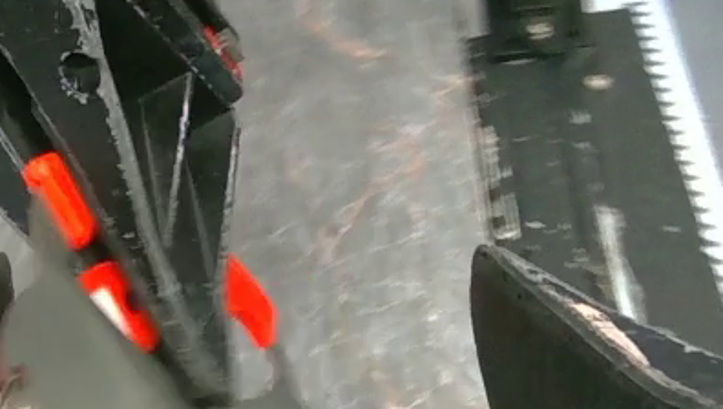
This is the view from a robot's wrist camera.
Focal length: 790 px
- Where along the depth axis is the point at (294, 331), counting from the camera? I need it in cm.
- Roughly 47.5 cm.
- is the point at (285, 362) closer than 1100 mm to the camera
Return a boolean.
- True
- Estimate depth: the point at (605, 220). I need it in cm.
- I'd estimate 48.6 cm.
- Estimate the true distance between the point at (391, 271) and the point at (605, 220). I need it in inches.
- I'd say 5.0 in.
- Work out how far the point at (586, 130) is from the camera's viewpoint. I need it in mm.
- 517 mm.
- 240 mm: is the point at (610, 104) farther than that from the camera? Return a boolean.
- True
